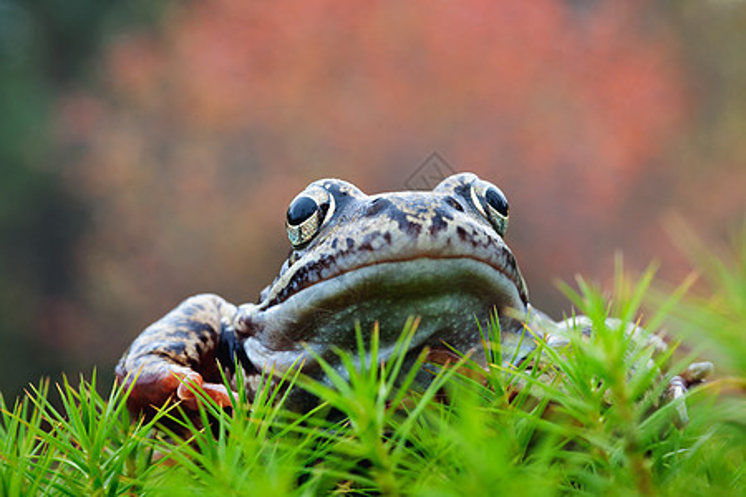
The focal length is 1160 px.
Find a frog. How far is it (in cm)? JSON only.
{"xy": [360, 292], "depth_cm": 10.9}
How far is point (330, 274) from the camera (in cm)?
11.1
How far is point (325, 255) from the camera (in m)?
0.112
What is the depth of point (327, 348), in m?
0.115
